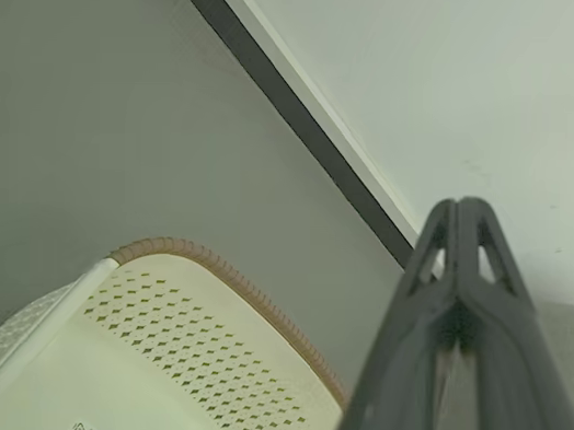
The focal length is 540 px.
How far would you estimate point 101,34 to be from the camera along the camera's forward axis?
0.573 metres

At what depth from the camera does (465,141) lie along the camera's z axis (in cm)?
65.4

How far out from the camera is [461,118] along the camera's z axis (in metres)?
0.633

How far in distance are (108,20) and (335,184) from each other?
13.51 inches

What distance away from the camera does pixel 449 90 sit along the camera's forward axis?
61.2cm

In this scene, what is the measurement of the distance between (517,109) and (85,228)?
463 mm

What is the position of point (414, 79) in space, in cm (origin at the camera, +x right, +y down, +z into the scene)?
(14.8, -16.4, 62.2)

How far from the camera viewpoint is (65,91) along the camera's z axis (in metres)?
0.536

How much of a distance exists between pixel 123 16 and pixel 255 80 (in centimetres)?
16.8

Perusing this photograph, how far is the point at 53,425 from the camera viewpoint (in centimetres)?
48.5

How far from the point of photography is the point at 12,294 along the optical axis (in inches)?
18.75

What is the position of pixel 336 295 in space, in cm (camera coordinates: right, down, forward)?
(6.7, 10.9, 73.6)

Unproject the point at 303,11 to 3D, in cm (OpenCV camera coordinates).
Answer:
(1.9, -23.1, 61.6)

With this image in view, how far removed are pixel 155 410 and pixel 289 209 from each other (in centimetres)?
27.7

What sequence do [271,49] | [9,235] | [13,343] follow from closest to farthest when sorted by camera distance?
1. [13,343]
2. [9,235]
3. [271,49]

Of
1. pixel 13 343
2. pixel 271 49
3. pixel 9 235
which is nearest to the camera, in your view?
pixel 13 343

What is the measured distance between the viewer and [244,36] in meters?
0.668

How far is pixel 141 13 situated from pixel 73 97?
0.435 ft

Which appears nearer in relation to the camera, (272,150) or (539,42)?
(539,42)

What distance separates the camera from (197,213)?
610mm

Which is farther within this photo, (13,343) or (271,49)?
(271,49)

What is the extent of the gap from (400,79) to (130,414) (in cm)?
44.2
